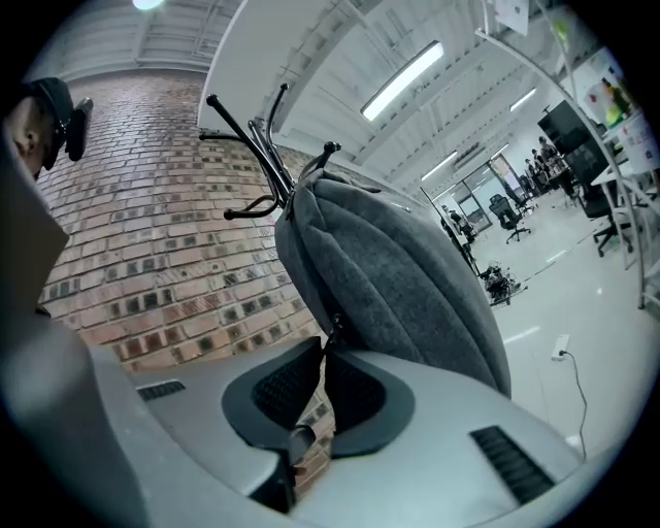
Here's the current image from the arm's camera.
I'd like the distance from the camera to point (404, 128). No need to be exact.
200cm.

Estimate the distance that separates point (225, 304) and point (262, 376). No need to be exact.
53cm.

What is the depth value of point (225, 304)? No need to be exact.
46cm.

